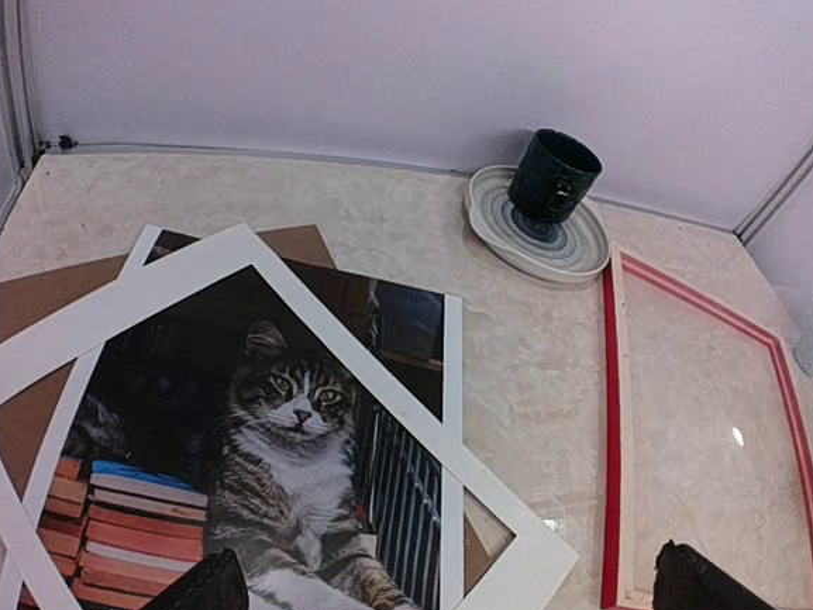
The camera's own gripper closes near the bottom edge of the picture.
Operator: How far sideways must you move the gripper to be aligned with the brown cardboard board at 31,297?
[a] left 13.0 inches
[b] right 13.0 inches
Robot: a
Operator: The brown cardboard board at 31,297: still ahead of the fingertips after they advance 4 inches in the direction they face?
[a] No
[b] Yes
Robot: b
